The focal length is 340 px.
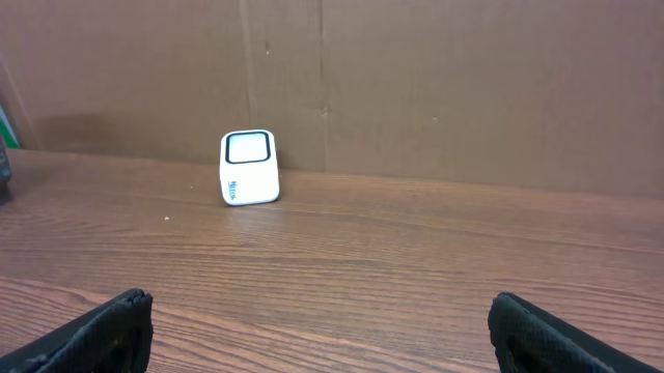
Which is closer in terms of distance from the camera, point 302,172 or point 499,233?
point 499,233

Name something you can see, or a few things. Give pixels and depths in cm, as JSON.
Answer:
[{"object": "white scanner", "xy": [251, 169], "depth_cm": 52.2}, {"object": "brown cardboard wall", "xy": [468, 84], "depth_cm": 53.3}]

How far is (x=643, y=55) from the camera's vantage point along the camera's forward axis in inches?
18.22

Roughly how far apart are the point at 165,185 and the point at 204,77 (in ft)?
0.719

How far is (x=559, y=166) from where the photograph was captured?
1.805 feet

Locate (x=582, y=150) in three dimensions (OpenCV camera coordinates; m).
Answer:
(0.405, -0.055, 0.532)

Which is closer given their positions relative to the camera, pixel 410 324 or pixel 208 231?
pixel 410 324

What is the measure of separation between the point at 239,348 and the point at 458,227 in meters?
0.322

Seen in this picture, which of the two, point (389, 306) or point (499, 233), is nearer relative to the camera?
point (389, 306)

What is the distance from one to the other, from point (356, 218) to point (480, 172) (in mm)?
252

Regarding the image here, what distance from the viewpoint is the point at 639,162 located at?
1.701 feet

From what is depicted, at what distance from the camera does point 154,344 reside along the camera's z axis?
0.304 metres

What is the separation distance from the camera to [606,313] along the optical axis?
326 millimetres

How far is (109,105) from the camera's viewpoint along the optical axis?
726mm

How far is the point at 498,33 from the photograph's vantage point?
495 mm

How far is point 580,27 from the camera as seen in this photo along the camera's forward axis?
0.467 m

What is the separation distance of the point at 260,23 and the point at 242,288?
44.3 cm

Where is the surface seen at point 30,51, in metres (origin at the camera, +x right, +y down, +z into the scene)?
(-0.643, -0.289, 0.720)
